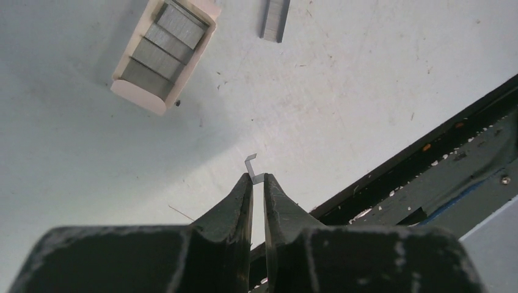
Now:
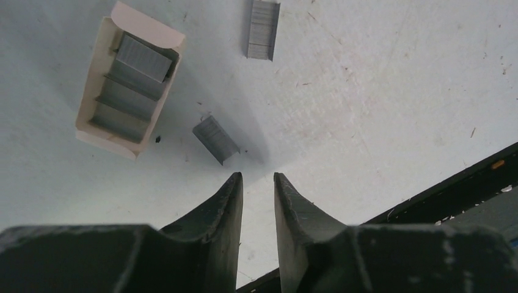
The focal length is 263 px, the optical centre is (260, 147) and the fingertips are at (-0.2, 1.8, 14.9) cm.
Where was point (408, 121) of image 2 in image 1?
[371, 103]
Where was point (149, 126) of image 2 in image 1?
[174, 87]
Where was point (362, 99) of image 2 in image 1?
[341, 83]
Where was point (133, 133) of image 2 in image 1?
[159, 92]
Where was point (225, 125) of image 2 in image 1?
[237, 94]
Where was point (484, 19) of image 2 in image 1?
[416, 32]
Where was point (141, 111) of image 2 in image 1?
[169, 73]
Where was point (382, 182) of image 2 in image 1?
[353, 155]
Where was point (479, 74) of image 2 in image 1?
[415, 71]
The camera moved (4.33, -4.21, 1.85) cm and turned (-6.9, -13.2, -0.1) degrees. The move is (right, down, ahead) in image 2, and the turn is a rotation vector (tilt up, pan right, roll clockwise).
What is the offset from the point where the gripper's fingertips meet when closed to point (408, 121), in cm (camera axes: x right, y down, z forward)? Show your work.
Match in image 1: (371, 103)
Lens distortion: small
Without the rotation = (371, 103) rotated by (6.9, 13.2, 0.1) degrees = (457, 61)
Shift in y = 61 − 121 = -60 px
Pixels from centre = 61 − 147 = -86 px
Depth = (focal length × move down − pixels from centre × move ahead) ÷ shift = (263 × (-4.21) − (-86) × 1.85) ÷ (-60) = (-1107.23 − (-159.1)) ÷ (-60) = -948.13 ÷ (-60) = 15.8 cm
Right of the camera = (x − centre x) × depth ÷ focal length = (408 − 260) × 15.8 ÷ 263 = 8.9 cm
Down from the camera = (y − centre y) × depth ÷ focal length = (121 − 147) × 15.8 ÷ 263 = -1.6 cm
Offset = (right, down, depth) − fingertips = (8.9, -1.6, 15.8) − (-0.2, 1.8, 14.9) = (9.1, -3.4, 0.9) cm
Between the fingers? no
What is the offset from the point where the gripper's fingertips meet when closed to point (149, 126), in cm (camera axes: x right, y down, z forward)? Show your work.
Match in image 1: (174, 87)
Lens distortion: small
Without the rotation = (174, 87) rotated by (6.9, 13.2, 0.1) degrees = (236, 56)
Shift in x = 236 − 149 = 87 px
Pixels from centre = 236 − 260 = -24 px
Depth = (focal length × move right − pixels from centre × move ahead) ÷ shift = (263 × 4.33 − (-24) × 1.85) ÷ 87 = (1138.79 − (-44.4)) ÷ 87 = 1183.19 ÷ 87 = 13.6 cm
Right of the camera = (x − centre x) × depth ÷ focal length = (149 − 260) × 13.6 ÷ 263 = -5.7 cm
Down from the camera = (y − centre y) × depth ÷ focal length = (126 − 147) × 13.6 ÷ 263 = -1.1 cm
Offset = (right, down, depth) − fingertips = (-5.7, -1.1, 13.6) − (-0.2, 1.8, 14.9) = (-5.5, -2.9, -1.3) cm
Between the fingers? no
